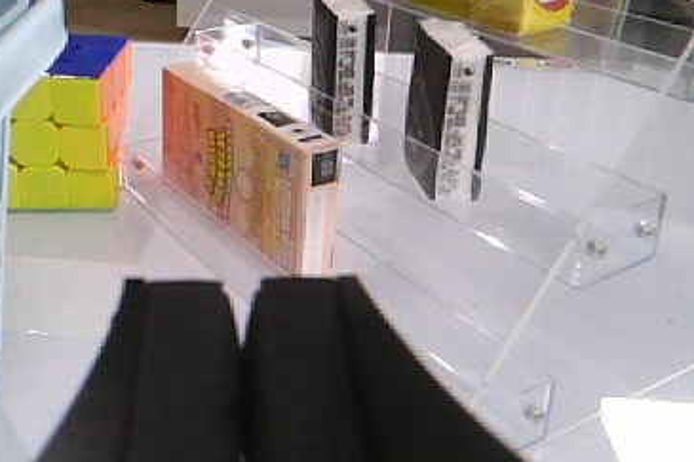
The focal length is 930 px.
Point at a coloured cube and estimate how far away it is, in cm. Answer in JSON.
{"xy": [67, 124], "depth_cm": 56.2}
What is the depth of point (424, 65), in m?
0.445
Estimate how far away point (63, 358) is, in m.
0.447
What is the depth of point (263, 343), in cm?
10.0
